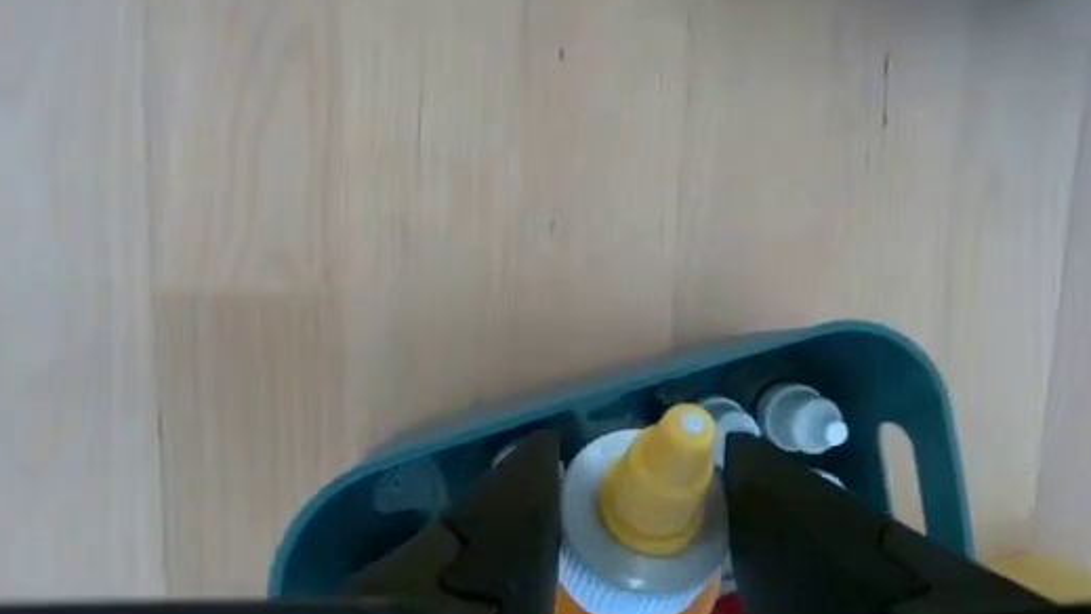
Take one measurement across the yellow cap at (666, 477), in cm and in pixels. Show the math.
Physical size ≈ 1.4 cm
Edges: (613, 463), (706, 488)
Size in the image = √((706 − 613)² + (488 − 463)²) = 96 px
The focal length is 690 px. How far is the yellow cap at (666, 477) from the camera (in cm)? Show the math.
Distance = focal length × physical size / size in the image = 690 × 1.4 / 96 = 10.1 cm
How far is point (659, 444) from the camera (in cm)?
8.9
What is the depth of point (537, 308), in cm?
19.7
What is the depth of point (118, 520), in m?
0.18
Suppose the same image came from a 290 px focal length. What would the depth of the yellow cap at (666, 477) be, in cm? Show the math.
Distance = focal length × physical size / size in the image = 290 × 1.4 / 96 = 4.2 cm
